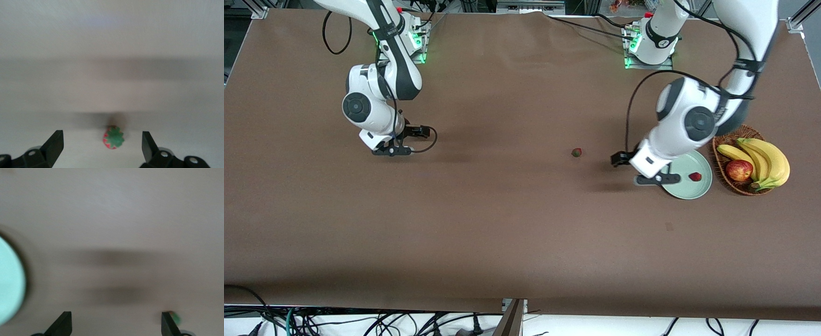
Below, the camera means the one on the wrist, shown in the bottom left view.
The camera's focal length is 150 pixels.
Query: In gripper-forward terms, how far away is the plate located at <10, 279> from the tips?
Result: About 10.9 centimeters
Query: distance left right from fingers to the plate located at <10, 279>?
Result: 20.0 centimeters to the left
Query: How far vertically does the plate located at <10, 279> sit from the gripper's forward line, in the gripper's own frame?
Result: 1.3 centimeters up
